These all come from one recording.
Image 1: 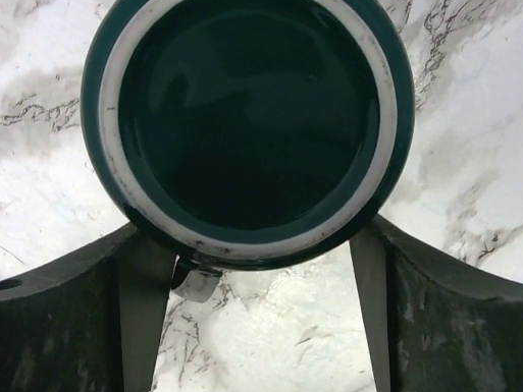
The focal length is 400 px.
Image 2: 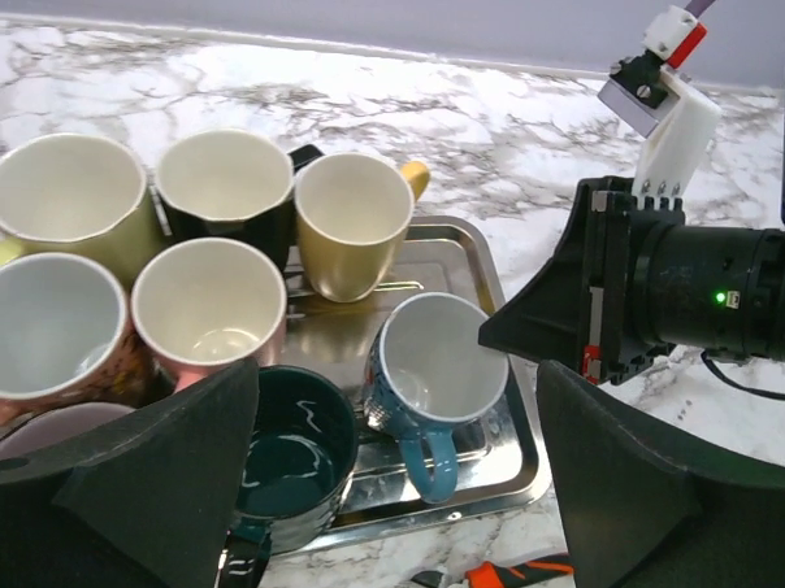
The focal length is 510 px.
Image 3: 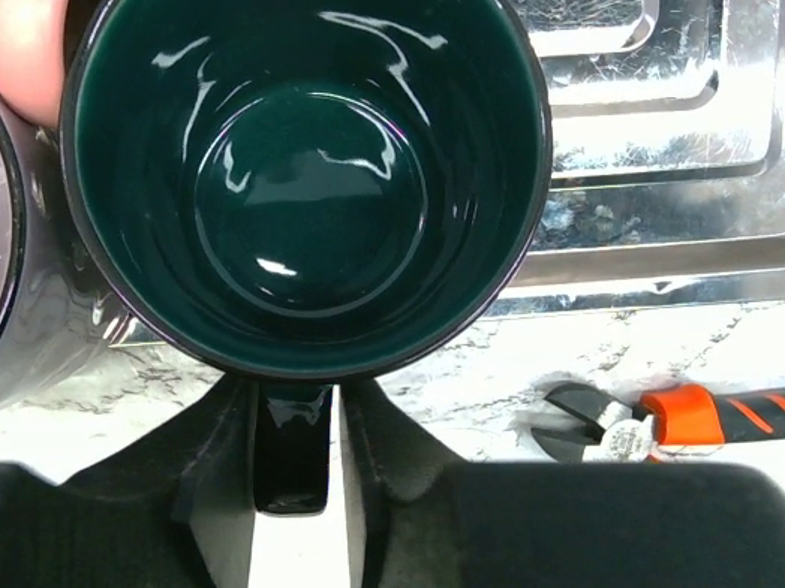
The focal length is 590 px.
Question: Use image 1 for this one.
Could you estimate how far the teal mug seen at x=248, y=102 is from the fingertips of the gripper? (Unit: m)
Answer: about 0.056 m

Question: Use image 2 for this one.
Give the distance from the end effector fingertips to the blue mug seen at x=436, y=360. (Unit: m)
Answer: about 0.209 m

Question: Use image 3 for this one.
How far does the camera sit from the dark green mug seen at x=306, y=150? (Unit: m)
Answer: about 0.146 m

